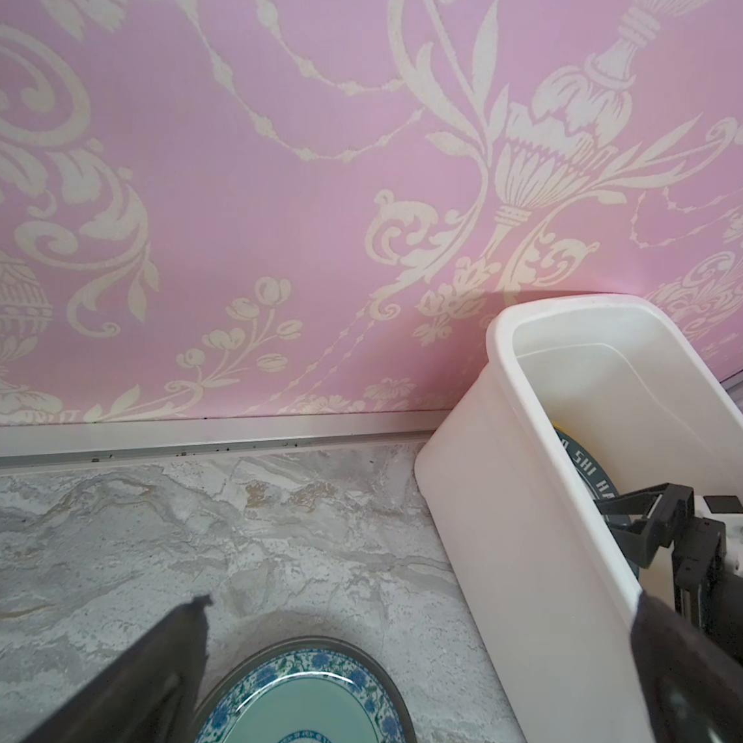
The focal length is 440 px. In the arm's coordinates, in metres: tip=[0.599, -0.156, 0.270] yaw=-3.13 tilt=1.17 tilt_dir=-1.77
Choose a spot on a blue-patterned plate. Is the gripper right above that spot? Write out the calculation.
Blue-patterned plate: pixel (309, 708)
Going straight down, the gripper lands at: (239, 699)
Offset right in the image ~ 0.045 m
Offset up in the image ~ -0.005 m
Image right, in the arm's axes = (cos(yaw), sin(yaw)) = (cos(-3.13), sin(-3.13)) = (-1.000, -0.012)
Image up, in the arm's axes = (-sin(yaw), cos(yaw)) = (0.012, -1.000)
Move = offset right * image right + offset up * image up = 0.045 * (-1.000, -0.012) + (-0.005) * (0.012, -1.000) = (-0.045, 0.004) m
New position = tip + move = (0.599, -0.156) + (-0.045, 0.004) = (0.554, -0.152) m
Distance to move = sqrt((-0.045)**2 + 0.004**2) = 0.045 m
Lined up (within 0.02 m)? 0.045 >= 0.02, so no
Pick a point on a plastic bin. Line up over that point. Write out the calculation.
Plastic bin: pixel (596, 366)
Going straight down, the gripper lands at: (239, 699)
Offset right in the image ~ 0.265 m
Offset up in the image ~ 0.250 m
Image right, in the arm's axes = (cos(yaw), sin(yaw)) = (cos(-3.13), sin(-3.13)) = (-1.000, -0.012)
Image up, in the arm's axes = (-sin(yaw), cos(yaw)) = (0.012, -1.000)
Move = offset right * image right + offset up * image up = 0.265 * (-1.000, -0.012) + 0.250 * (0.012, -1.000) = (-0.262, -0.253) m
New position = tip + move = (0.599, -0.156) + (-0.262, -0.253) = (0.337, -0.409) m
Distance to move = sqrt((-0.262)**2 + (-0.253)**2) = 0.364 m
Lined up already (within 0.02 m)? 0.364 >= 0.02, so no
